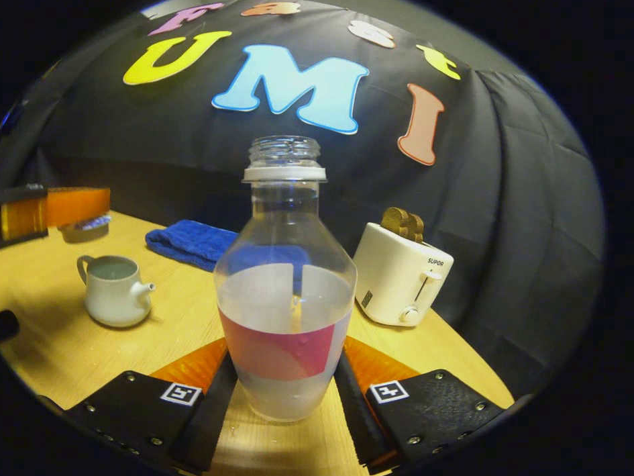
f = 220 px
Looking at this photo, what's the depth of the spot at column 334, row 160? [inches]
18.3in.
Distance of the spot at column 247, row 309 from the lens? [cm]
7.4cm.
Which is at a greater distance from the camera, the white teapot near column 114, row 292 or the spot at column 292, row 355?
The white teapot near column 114, row 292.
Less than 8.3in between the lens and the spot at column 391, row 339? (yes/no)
No.
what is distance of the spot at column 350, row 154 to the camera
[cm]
46.9cm.
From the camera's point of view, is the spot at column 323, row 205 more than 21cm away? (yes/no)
Yes.
